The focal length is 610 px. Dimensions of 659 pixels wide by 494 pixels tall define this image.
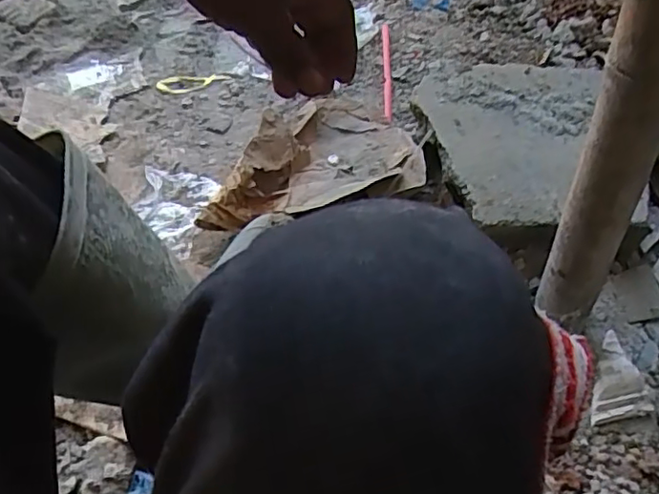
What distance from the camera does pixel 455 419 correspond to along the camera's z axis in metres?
0.143

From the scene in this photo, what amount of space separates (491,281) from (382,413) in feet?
0.156

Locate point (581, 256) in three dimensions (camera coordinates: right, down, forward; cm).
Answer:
(24.3, 0.9, 59.2)

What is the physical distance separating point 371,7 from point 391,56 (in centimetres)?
14.6

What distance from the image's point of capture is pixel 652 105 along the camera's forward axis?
47.3cm

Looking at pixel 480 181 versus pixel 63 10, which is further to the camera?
pixel 63 10

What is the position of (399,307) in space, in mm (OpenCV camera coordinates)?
(17, 15, 148)

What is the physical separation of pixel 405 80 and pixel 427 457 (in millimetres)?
828

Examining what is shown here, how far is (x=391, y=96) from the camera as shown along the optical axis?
901mm

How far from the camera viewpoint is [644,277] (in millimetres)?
756

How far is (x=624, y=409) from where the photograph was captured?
0.650m

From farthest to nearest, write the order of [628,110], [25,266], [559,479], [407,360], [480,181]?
[480,181]
[559,479]
[628,110]
[25,266]
[407,360]

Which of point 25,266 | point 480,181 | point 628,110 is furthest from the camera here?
point 480,181

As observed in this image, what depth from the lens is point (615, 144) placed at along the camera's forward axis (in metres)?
0.505

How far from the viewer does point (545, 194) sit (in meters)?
0.718

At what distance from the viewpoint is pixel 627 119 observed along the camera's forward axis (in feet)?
1.590

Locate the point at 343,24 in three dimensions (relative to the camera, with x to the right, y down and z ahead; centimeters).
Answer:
(0.8, -13.3, 36.6)

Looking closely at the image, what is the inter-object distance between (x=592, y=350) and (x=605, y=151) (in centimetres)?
27.1

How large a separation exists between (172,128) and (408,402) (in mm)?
844

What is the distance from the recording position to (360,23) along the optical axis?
985 mm

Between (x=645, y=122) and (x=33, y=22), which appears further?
(x=33, y=22)

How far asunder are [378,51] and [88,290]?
68.9 centimetres
